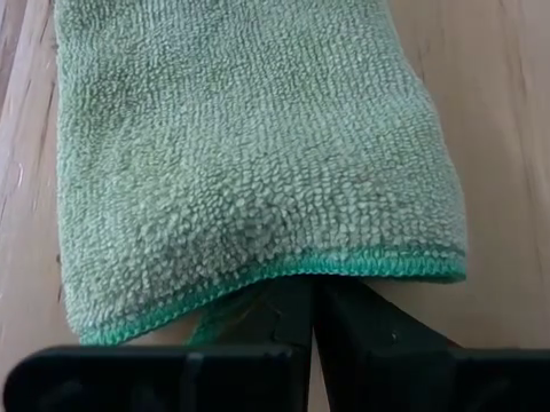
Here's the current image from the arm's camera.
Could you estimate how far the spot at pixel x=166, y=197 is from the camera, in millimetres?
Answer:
Around 94 mm
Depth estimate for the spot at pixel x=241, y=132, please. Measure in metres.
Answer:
Around 0.100 m
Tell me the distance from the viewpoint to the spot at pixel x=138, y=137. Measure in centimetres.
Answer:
Around 10.6 cm
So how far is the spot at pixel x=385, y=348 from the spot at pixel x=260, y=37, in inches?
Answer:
Around 3.8 in
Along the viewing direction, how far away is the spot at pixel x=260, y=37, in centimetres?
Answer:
Around 11.5 cm
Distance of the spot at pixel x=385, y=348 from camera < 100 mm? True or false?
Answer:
True
